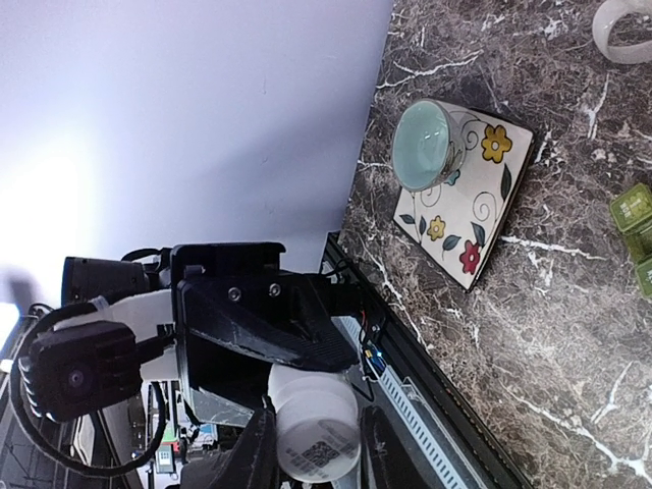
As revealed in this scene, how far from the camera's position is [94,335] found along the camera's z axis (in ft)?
0.394

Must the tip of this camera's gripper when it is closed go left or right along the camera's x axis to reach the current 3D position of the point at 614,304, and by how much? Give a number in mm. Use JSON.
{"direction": "right", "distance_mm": 267}

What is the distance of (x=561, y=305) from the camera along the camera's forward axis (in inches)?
11.26

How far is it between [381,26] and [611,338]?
68.3 centimetres

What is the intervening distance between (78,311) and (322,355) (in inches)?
4.47

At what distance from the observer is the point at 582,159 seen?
26.7cm

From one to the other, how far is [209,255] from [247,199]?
0.577 metres

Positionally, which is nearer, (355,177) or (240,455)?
(240,455)

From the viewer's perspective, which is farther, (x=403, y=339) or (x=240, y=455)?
(x=403, y=339)

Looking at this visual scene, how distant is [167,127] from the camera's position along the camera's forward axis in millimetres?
613

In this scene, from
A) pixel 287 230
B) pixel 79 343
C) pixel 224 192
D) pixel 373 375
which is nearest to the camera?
pixel 79 343

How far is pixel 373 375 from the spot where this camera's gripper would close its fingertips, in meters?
0.550

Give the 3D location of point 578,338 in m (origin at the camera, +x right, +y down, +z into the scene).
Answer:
(0.252, 0.090, 0.263)

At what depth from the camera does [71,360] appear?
111 mm

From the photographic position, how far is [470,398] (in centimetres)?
38.7

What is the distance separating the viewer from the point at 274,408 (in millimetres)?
95

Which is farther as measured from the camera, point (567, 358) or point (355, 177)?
point (355, 177)

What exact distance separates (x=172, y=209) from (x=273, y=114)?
0.287 m

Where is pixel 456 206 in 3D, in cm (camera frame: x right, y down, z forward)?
(18.3, -5.1, 42.8)

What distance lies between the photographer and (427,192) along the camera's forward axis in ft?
1.598

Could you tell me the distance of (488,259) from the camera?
0.386m

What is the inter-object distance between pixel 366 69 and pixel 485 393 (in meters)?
0.633

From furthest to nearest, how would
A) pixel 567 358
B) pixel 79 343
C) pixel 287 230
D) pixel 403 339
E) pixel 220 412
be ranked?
pixel 287 230
pixel 403 339
pixel 567 358
pixel 220 412
pixel 79 343

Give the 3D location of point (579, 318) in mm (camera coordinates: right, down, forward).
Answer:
(252, 70, 265)

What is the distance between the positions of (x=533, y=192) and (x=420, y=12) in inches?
15.65

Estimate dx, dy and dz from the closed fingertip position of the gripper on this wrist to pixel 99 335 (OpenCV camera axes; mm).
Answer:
(-90, -15, 29)

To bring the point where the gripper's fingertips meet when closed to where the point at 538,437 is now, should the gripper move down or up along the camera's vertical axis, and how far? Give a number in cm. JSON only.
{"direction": "down", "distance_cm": 15.3}
